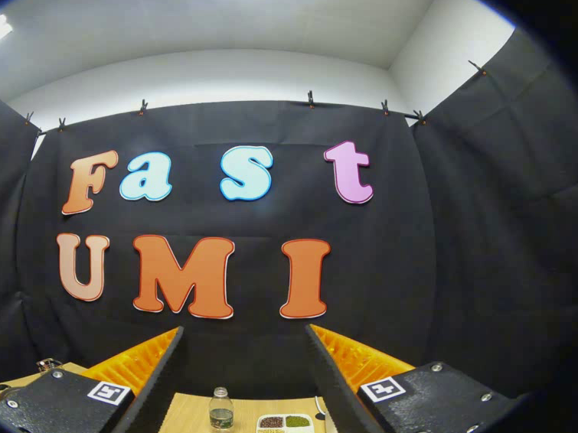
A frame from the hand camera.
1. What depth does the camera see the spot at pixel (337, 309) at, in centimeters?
The depth is 68.8 centimeters.
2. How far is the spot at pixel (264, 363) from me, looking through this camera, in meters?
Somewhere near 0.632 meters.
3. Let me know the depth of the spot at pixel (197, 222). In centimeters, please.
The camera is 69.2 centimeters from the spot at pixel (197, 222).
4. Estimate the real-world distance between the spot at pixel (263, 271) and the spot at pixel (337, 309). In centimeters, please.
~25.5 centimeters
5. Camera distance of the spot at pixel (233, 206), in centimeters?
71.5 centimeters from the camera.
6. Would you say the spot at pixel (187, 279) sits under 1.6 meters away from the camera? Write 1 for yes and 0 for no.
1
